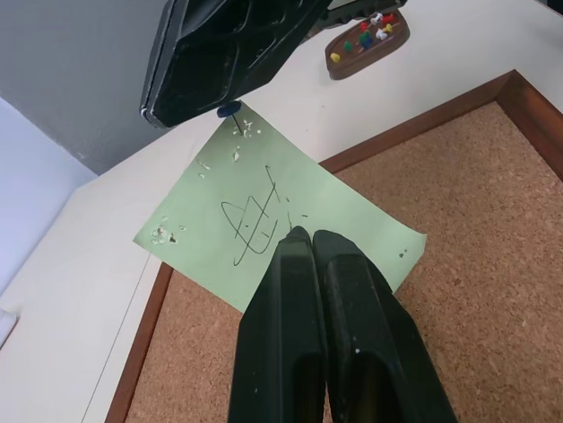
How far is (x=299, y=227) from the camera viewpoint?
108 millimetres

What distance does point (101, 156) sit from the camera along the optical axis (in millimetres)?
808

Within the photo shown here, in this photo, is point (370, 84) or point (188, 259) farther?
point (370, 84)

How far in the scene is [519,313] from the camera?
130mm

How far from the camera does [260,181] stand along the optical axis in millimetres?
120

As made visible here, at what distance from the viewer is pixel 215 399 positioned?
183 mm

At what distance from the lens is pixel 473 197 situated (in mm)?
174

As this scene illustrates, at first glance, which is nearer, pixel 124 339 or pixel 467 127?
pixel 467 127

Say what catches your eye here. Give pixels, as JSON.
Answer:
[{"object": "blue-headed pushpin", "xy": [228, 109]}]

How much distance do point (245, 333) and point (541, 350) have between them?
0.113 metres

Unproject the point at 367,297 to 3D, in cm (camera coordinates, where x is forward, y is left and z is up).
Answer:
(6.6, -1.6, -1.6)

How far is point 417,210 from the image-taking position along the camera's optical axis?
18.9cm

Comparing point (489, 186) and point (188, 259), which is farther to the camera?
point (489, 186)

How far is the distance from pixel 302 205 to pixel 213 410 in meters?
0.126

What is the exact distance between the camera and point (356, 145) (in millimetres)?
257

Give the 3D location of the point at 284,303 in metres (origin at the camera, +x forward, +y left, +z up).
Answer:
(0.064, -0.001, -0.017)

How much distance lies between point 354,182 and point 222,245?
141 mm

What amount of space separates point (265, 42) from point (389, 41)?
0.312 metres
